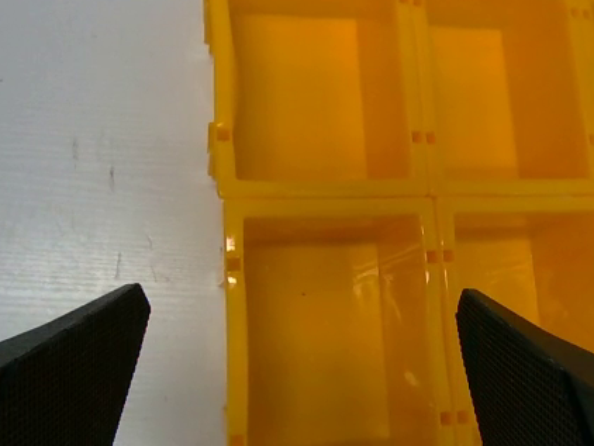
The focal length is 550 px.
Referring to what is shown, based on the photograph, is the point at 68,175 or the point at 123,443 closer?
the point at 123,443

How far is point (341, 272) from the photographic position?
0.37 meters

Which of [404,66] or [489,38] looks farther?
[489,38]

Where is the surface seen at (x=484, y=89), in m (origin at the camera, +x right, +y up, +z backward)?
(0.144, 0.102, -0.416)

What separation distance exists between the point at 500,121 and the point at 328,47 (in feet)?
0.46

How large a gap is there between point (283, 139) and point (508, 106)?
178 millimetres

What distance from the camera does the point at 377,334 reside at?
14.50 inches

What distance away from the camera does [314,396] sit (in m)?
0.35

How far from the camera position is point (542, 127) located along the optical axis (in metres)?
0.38

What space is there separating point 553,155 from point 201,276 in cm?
24.9

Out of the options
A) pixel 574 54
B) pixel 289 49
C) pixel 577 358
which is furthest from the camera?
pixel 289 49

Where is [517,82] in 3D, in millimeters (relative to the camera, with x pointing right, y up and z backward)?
(166, 106, -407)

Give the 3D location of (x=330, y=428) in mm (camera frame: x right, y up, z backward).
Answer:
(21, -132, -351)

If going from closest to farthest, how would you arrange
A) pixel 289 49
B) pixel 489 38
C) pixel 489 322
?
pixel 489 322 → pixel 289 49 → pixel 489 38

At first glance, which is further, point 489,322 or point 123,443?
point 123,443

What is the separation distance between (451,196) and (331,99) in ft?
0.41

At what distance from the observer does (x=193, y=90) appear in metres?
0.38

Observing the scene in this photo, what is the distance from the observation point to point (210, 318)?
355mm

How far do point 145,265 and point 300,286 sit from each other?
0.10 metres

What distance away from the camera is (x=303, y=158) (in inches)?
15.01

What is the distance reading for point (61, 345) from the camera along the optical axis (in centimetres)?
10.5

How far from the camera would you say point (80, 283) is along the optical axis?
0.35 m

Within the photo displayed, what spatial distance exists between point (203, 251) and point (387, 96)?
0.15 m
